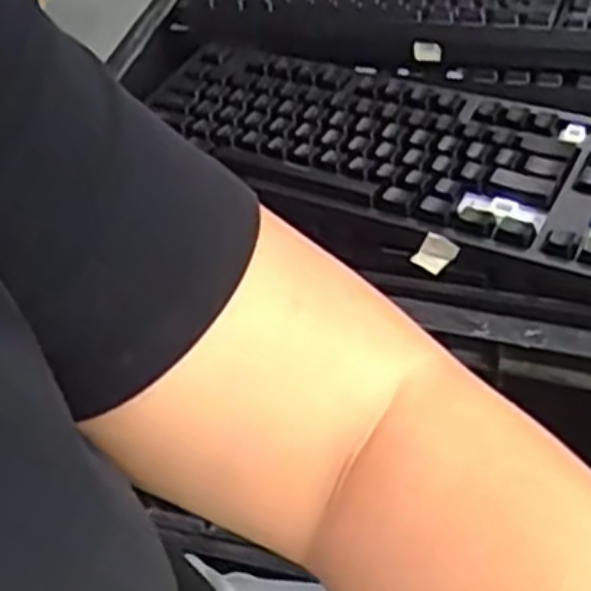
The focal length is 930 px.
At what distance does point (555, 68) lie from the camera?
680 mm

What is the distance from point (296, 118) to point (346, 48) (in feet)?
0.471

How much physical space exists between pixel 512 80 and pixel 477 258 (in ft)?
0.758

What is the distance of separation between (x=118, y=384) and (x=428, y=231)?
0.317 metres

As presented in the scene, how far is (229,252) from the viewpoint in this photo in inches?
10.22

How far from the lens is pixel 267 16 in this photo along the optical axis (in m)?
0.751

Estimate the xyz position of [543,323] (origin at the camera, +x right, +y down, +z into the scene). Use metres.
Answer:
(0.138, 0.015, 0.506)

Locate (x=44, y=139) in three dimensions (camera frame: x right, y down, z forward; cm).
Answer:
(-5.9, -3.7, 23.1)

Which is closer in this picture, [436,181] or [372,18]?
[436,181]

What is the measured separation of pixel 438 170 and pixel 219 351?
13.74 inches

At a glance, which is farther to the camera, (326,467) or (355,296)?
(355,296)

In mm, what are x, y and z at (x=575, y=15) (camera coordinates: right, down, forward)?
(215, -216, 706)

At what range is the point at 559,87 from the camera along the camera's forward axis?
0.687 m

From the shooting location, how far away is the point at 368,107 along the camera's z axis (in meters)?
0.624

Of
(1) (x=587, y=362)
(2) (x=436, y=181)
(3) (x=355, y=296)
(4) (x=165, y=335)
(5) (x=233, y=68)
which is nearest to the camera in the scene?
(4) (x=165, y=335)

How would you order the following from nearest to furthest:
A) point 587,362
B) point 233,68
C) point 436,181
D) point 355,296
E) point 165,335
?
1. point 165,335
2. point 355,296
3. point 587,362
4. point 436,181
5. point 233,68

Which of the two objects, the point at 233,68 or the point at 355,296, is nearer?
the point at 355,296

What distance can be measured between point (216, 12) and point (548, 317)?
40.2 centimetres

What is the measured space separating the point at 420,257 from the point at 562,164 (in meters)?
0.108

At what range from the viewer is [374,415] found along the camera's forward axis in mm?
260

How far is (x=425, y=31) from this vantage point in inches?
27.27

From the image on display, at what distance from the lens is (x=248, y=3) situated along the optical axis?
77.5 centimetres

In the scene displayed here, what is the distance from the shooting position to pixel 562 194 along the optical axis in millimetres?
545
